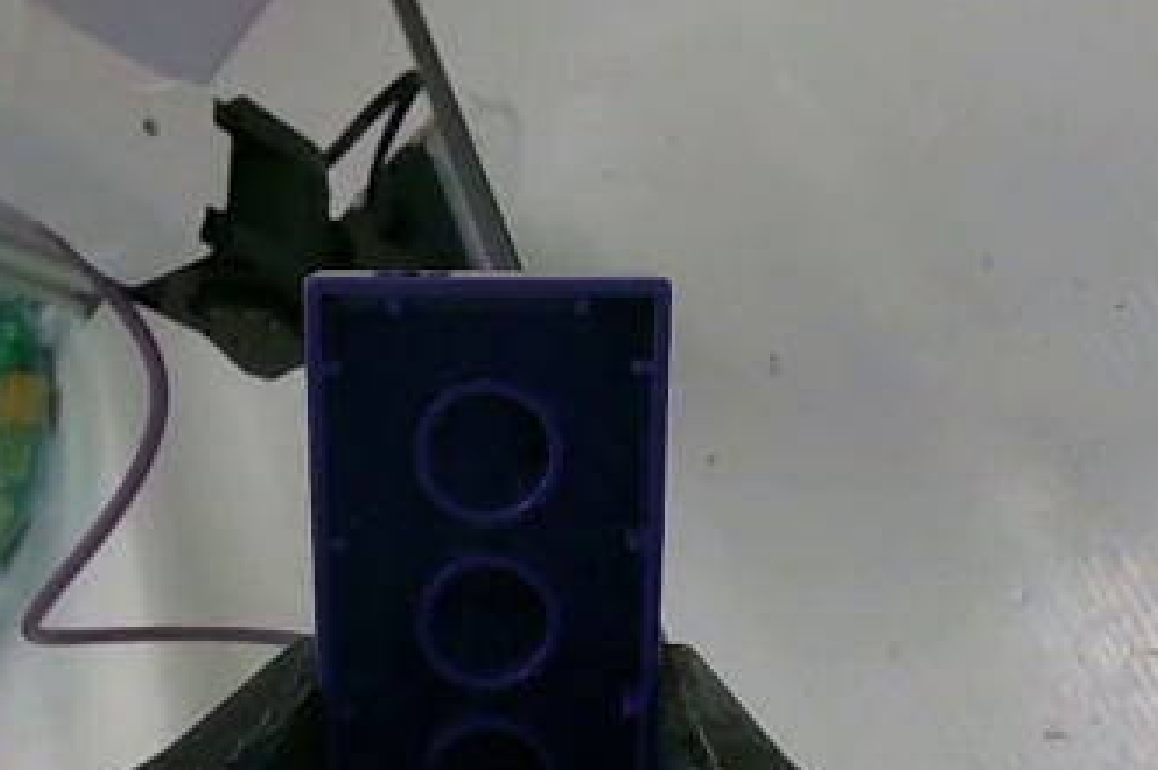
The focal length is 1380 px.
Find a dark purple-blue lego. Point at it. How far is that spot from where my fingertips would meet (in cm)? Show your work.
Where the fingertips would meet: pixel (495, 664), depth ≈ 14.9 cm
Dark purple-blue lego: pixel (484, 404), depth ≈ 12.2 cm
Forward = object depth - fingertip depth = 12.2 - 14.9 = -2.7 cm
Right of the fingertips ≈ 0.0 cm
Down from the fingertips ≈ -2.6 cm
Total distance = √(forward² + right² + down²) = √((-2.7)² + 0.0² + (-2.6)²) = 3.7 cm
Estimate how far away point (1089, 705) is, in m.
0.378
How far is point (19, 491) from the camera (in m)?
0.901
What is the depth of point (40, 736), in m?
0.842
